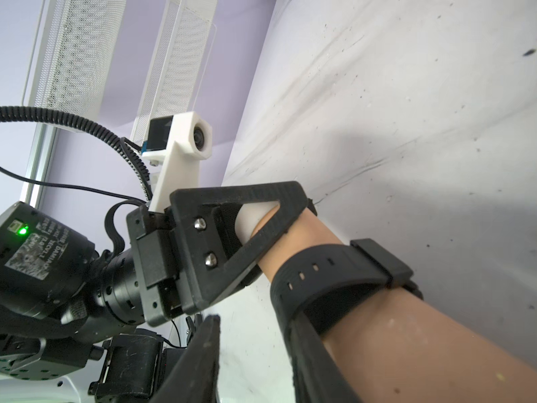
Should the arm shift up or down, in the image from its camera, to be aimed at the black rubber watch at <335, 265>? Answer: up
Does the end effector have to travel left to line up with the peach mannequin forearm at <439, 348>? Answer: nope
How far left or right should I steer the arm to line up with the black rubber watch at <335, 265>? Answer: right: 3.4 centimetres
